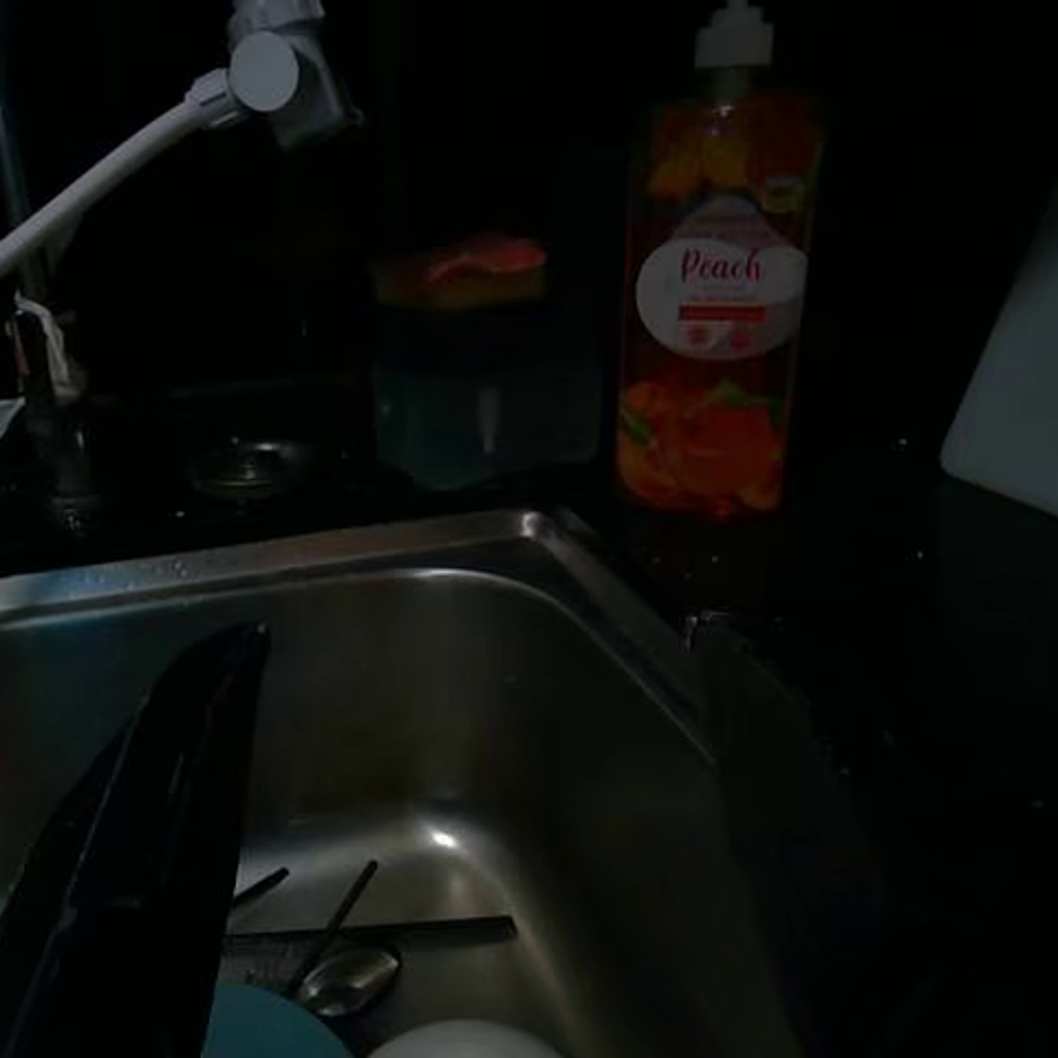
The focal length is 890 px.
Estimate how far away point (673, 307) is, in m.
0.438
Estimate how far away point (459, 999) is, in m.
0.466
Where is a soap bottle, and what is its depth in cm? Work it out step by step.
Position in the image: (724, 186)
Edge pixels: (628, 247), (806, 267)
Apparent size = √((806 - 628)² + (267 - 247)²) = 179 px
True size ≈ 8.3 cm
Depth = focal length · true size / apparent size = 890 · 8.3 / 179 = 41.3 cm
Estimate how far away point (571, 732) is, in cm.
45.4
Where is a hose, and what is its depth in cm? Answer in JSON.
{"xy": [208, 109], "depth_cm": 35.0}
